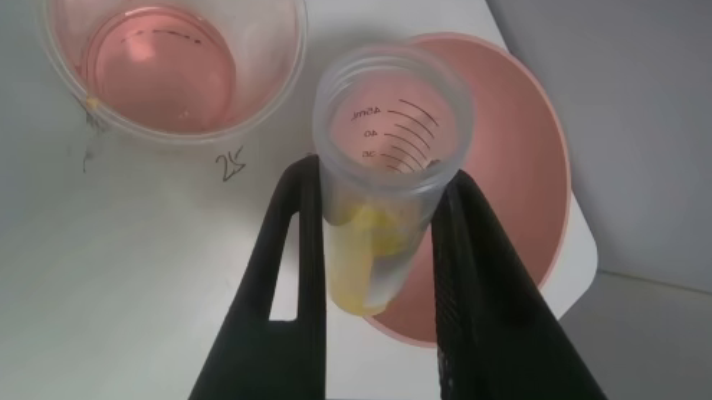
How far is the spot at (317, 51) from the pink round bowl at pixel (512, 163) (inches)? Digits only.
5.2
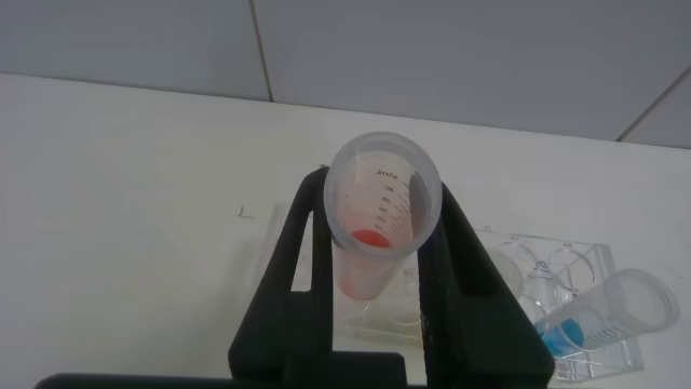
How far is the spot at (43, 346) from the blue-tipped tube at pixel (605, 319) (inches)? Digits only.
15.9
